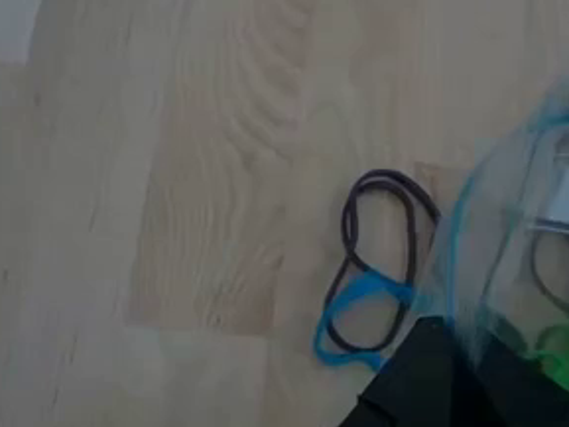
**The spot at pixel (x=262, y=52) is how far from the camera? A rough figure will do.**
~23 cm

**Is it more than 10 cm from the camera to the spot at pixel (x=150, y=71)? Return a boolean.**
true

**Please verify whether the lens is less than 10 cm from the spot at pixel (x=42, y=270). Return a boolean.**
false

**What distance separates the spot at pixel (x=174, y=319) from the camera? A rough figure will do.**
~20 cm

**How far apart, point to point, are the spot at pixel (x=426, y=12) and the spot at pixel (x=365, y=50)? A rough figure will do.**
~3 cm

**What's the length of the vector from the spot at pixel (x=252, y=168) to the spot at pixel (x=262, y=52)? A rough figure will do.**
~4 cm

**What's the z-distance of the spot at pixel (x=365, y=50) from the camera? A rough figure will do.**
~23 cm

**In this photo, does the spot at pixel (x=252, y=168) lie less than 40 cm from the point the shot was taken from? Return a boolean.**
true

